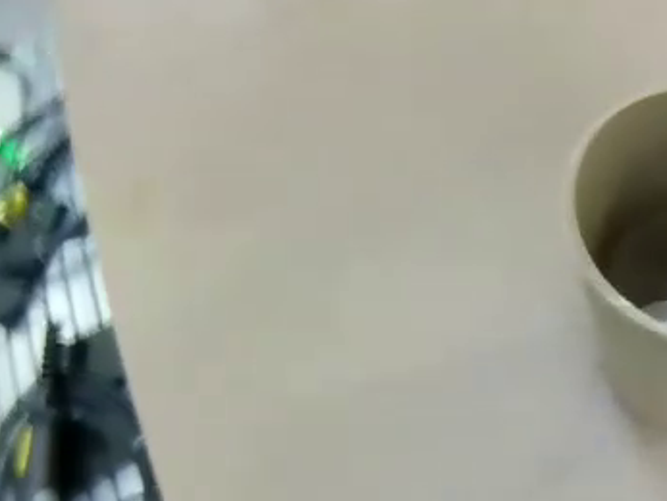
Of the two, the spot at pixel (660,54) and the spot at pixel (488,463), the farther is the spot at pixel (660,54).
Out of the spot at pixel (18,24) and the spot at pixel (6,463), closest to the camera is the spot at pixel (6,463).
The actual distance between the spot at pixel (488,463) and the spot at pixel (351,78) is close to 10 inches.
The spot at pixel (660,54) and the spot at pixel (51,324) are 21 inches apart.
